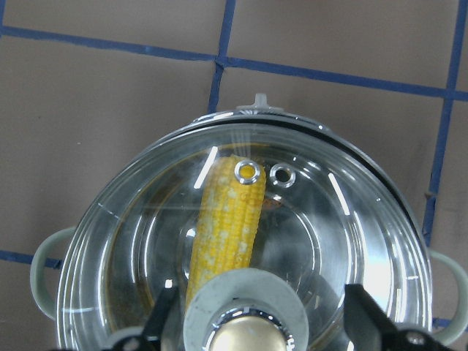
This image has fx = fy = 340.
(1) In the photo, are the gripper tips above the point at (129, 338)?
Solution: yes
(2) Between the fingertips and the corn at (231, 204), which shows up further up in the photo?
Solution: the corn at (231, 204)
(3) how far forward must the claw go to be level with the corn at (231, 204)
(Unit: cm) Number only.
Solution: 10.1
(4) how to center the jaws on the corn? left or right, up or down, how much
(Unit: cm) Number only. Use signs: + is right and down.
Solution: (-1.6, -2.7)
